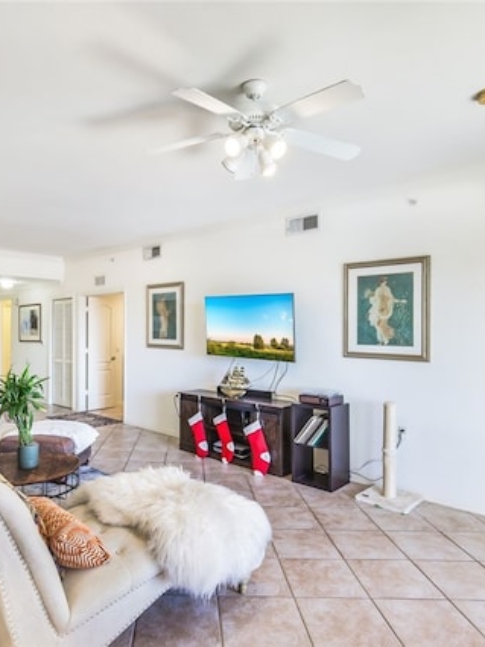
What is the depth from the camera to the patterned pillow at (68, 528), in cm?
177.9
